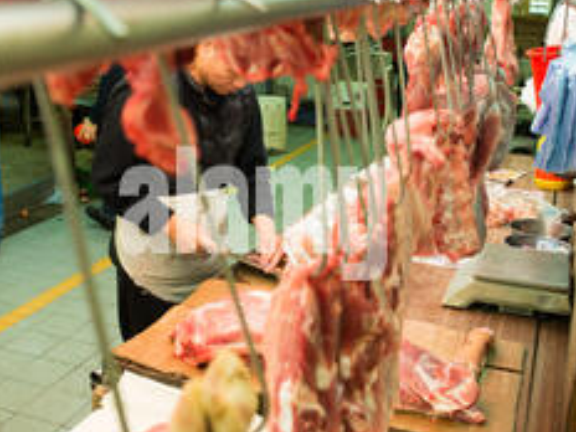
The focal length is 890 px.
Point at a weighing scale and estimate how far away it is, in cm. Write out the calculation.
Position in the image: (515, 281)
Opposite edges: (448, 286), (569, 281)
Span in pixels = sqrt((569 - 448)^2 + (286 - 281)^2) = 121 px
True span: about 32.5 cm
Depth = focal length * true span / span in pixels = 890 * 32.5 / 121 = 239.0 cm
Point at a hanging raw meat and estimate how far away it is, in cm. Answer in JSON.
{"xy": [338, 324], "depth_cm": 132.0}
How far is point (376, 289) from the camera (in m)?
1.370
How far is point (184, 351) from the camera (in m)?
2.093
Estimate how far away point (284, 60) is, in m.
1.199
